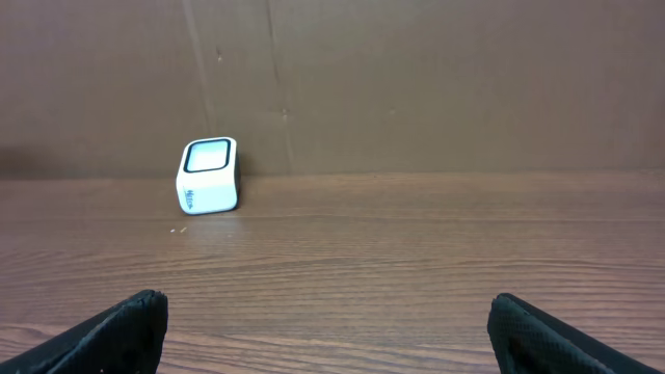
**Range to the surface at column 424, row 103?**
56.4cm

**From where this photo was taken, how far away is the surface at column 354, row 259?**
40.7cm

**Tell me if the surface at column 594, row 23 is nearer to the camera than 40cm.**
no

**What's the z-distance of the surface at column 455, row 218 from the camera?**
46.9cm

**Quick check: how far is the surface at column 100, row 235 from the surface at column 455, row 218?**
52.1cm

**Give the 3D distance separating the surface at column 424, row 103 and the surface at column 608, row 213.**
30.2cm

